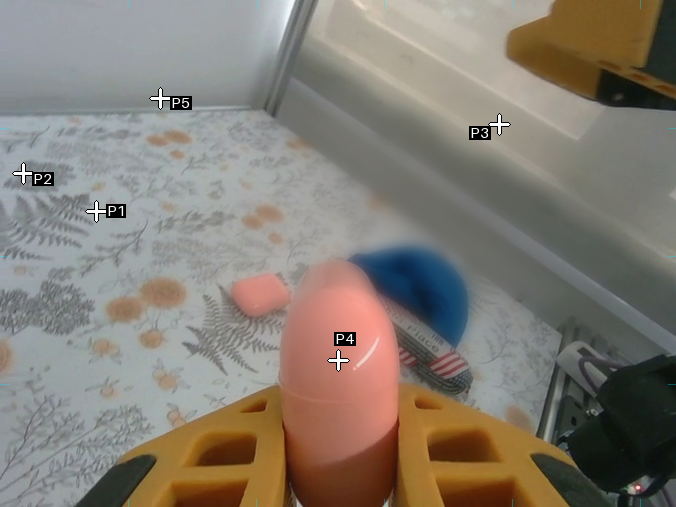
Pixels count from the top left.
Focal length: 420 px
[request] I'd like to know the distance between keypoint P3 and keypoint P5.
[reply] 60.2 centimetres
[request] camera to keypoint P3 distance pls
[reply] 73.7 centimetres
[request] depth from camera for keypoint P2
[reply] 44.2 centimetres
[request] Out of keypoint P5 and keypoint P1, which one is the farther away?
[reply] keypoint P5
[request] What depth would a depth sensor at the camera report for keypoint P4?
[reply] 6.8 centimetres
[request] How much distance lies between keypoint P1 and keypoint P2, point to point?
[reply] 8.8 centimetres
